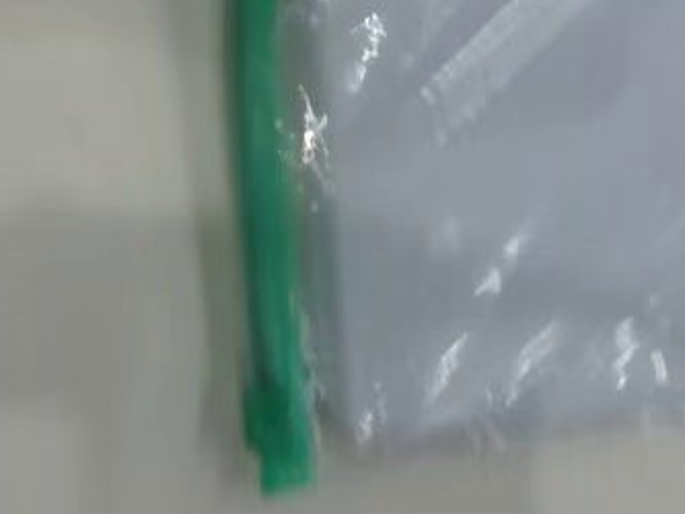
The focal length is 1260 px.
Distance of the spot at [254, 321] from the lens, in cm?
Close to 24 cm.

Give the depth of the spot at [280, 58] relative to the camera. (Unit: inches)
Its depth is about 9 in.

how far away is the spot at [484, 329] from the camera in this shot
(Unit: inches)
The camera is 10 in from the spot at [484, 329].

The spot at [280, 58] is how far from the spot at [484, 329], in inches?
Close to 3 in.

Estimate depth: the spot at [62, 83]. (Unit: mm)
I'd estimate 235 mm.

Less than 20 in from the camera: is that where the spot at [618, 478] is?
Yep.

